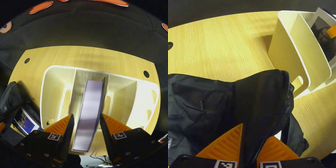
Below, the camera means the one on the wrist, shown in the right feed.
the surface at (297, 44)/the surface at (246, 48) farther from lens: the surface at (246, 48)
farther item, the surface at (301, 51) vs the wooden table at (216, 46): the wooden table at (216, 46)
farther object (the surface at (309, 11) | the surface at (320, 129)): the surface at (309, 11)
